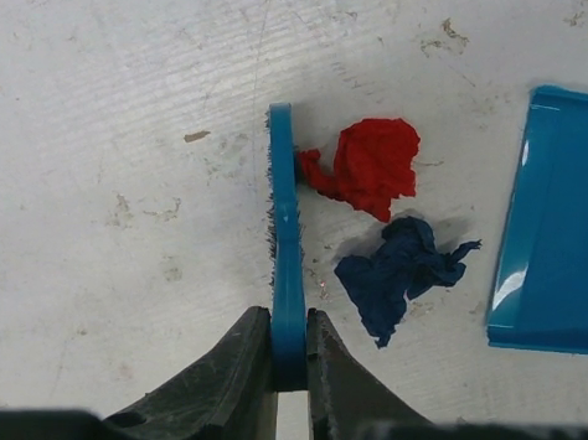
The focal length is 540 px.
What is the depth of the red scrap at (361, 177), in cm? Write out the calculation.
Actual size ≈ 4.8 cm
Edge pixels: (326, 195), (417, 149)
Size in pixels = √((417 − 326)² + (195 − 149)²) = 102 px
Distance = focal length × actual size ÷ size in pixels = 540 × 4.8 ÷ 102 = 25.4 cm
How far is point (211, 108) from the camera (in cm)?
25.4
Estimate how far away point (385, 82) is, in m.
0.25
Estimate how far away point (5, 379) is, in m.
0.30
